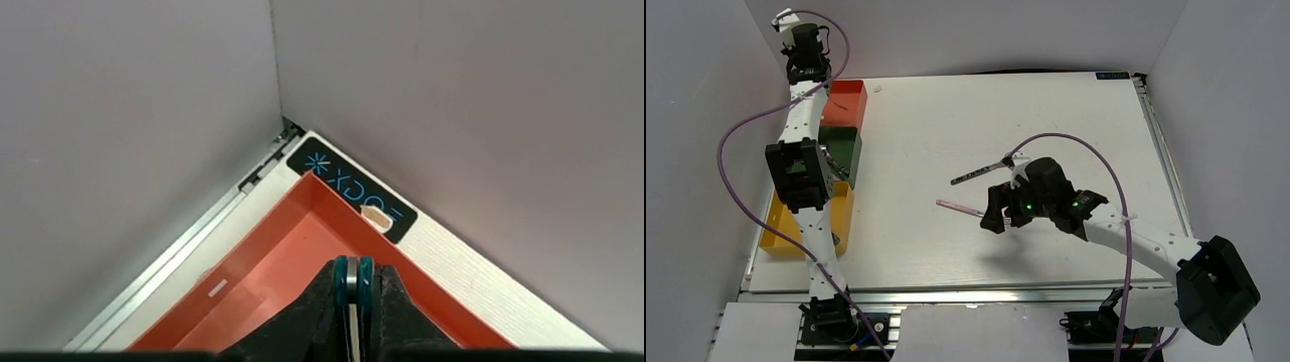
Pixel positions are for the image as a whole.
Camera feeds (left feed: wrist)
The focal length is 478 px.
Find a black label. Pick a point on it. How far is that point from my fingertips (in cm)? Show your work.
Where the fingertips would meet: at (362, 274), depth ≈ 14.9 cm
Black label: at (352, 186), depth ≈ 38.6 cm
Ahead = object depth − fingertip depth = 38.6 − 14.9 = 23.7 cm
Right of the fingertips ≈ -1.6 cm
Down from the fingertips ≈ -4.5 cm
Straight-line distance = √(ahead² + right² + down²) = √(23.7² + (-1.6)² + (-4.5)²) = 24.2 cm
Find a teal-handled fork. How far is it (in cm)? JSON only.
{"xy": [352, 344], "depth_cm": 11.9}
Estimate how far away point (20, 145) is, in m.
0.211
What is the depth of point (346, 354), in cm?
12.1
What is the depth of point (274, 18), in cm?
31.7
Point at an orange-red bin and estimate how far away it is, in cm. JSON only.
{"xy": [261, 289], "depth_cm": 34.3}
